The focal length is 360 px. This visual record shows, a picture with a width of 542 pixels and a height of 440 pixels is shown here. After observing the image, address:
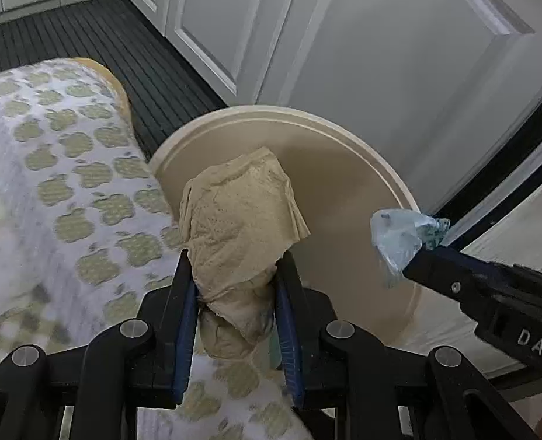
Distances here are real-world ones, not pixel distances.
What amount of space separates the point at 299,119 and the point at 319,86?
1.086 ft

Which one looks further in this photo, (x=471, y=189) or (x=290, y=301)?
(x=471, y=189)

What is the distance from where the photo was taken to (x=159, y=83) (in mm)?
957

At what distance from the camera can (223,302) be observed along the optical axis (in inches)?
4.12

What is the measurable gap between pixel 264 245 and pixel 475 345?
601 millimetres

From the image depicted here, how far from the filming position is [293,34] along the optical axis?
0.635m

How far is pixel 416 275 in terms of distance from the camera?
178 millimetres

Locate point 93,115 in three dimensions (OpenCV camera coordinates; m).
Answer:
(-0.114, -0.065, 0.204)

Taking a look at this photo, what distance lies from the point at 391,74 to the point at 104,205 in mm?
502

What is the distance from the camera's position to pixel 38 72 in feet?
0.694

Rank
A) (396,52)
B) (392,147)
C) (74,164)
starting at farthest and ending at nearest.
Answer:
(392,147), (396,52), (74,164)

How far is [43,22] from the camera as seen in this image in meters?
0.968

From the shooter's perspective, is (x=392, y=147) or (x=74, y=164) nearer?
(x=74, y=164)

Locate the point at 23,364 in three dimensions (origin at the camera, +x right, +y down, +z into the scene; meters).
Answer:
(-0.053, 0.034, 0.061)

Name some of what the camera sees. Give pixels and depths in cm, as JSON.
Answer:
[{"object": "round cream trash bin", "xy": [333, 138], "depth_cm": 37.5}, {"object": "dark slatted floor mat", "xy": [52, 39], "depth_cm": 93.6}, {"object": "apple-patterned cloth", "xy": [19, 214], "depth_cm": 16.0}, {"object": "crumpled brown paper napkin", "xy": [240, 214], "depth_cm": 11.6}, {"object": "wrapper", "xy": [400, 235], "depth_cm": 17.5}]

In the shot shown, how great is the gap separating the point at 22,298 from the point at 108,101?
0.147 metres

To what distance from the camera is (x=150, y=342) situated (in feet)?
0.249

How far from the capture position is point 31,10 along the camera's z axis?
3.150 ft
